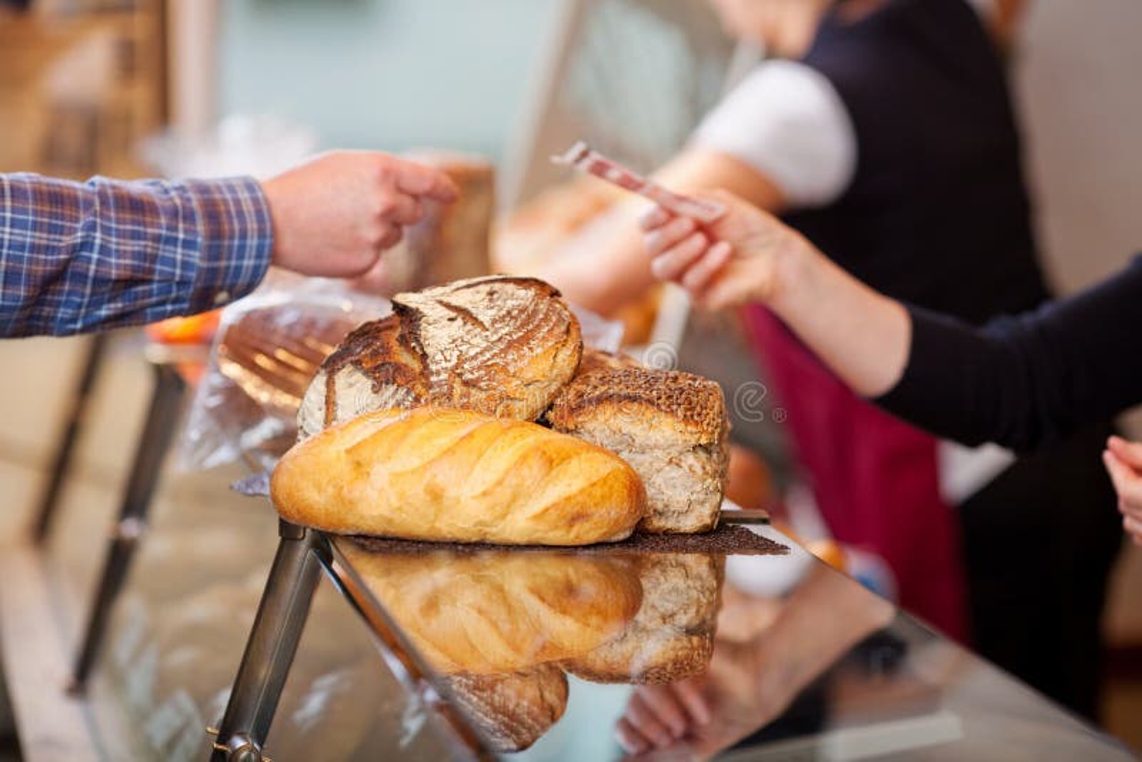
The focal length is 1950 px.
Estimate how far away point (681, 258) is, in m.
1.841
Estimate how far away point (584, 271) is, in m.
2.529
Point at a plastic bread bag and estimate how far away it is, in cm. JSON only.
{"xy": [266, 368], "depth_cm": 176.8}
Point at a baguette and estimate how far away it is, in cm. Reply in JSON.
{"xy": [458, 481], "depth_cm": 142.0}
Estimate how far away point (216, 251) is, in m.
1.765
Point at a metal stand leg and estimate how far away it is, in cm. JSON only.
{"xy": [130, 514], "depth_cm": 232.2}
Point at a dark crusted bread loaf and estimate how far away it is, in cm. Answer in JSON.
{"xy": [453, 353], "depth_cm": 152.6}
